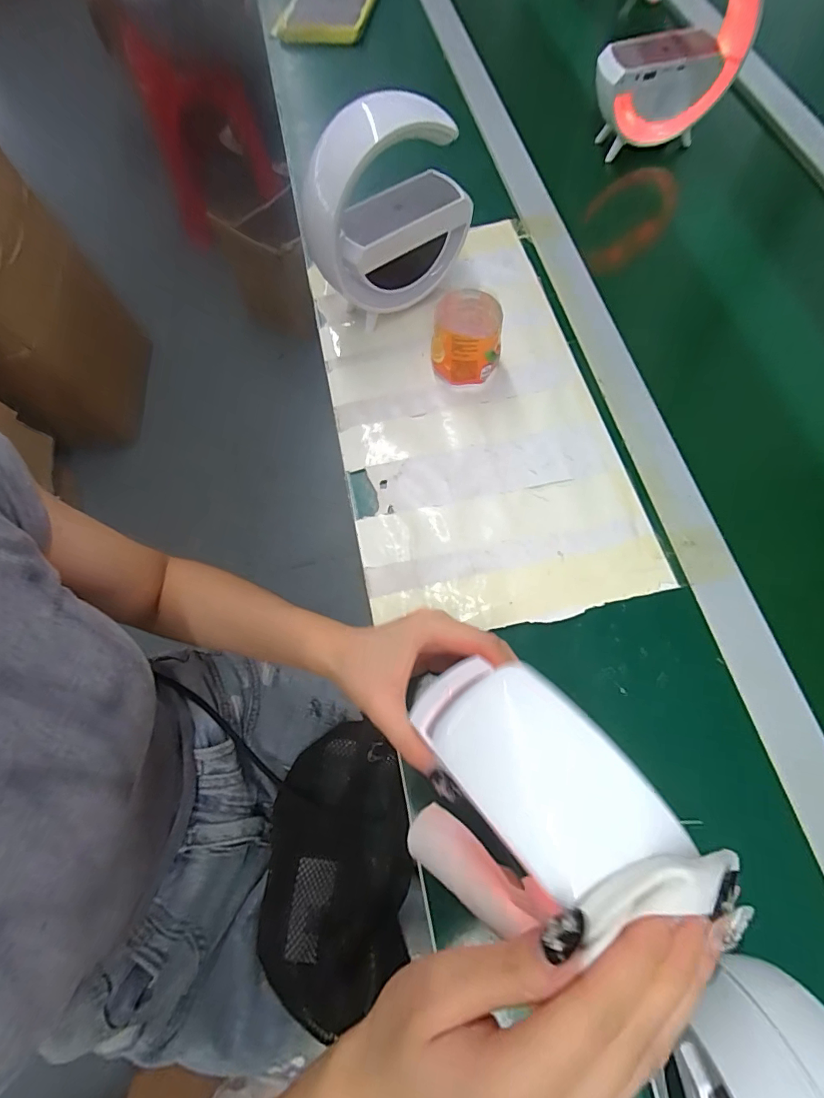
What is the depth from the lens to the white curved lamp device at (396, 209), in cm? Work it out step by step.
Edges: (386, 90), (386, 314)
True size parallel to the image plane ≈ 20.5 cm
Apparent size = 314 − 90 = 224 px
Focal length ≈ 470 px
Depth = focal length × true size / apparent size = 470 × 20.5 / 224 = 43.0 cm
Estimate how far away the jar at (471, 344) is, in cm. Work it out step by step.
Edges: (466, 288), (466, 387)
True size parallel to the image plane ≈ 9.0 cm
Apparent size = 387 − 288 = 99 px
Depth = focal length × true size / apparent size = 470 × 9.0 / 99 = 42.7 cm
